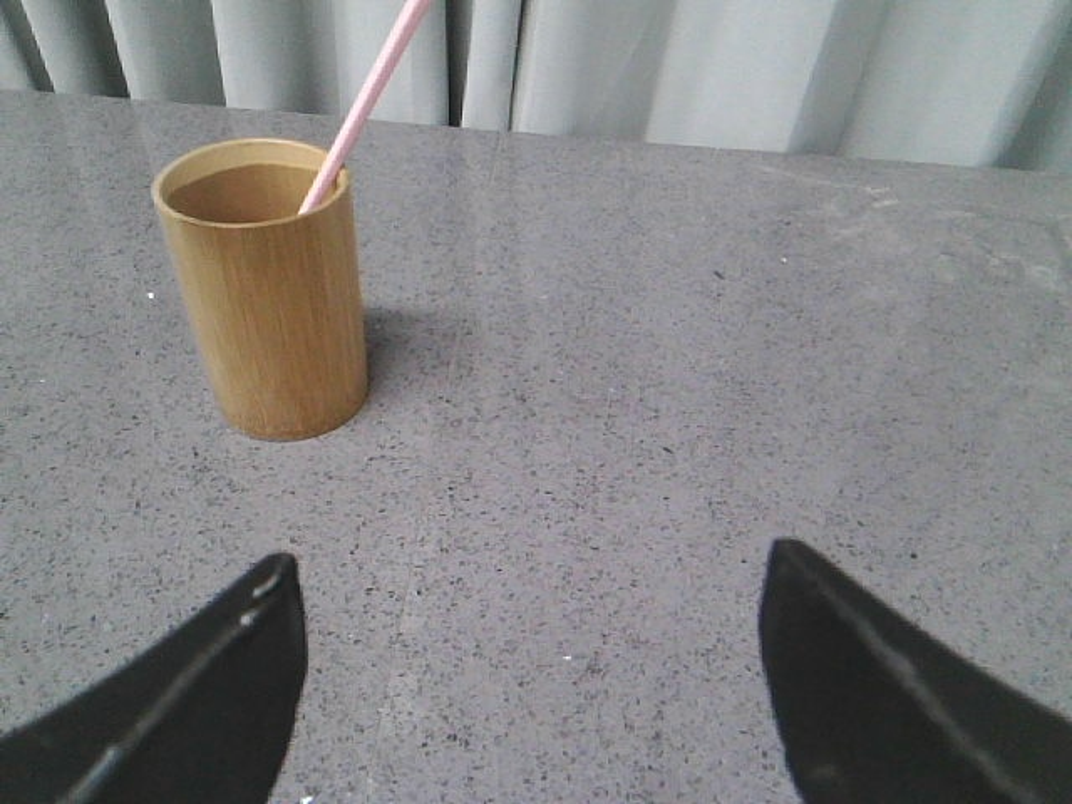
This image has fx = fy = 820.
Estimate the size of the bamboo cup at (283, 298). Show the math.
True span ≈ 14.5 cm
Edges: (237, 140), (322, 431)
Span in pixels = √((322 − 237)² + (431 − 140)²) = 303 px
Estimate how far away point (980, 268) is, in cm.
57.8
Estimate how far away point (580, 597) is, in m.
0.363
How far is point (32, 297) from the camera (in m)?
0.498
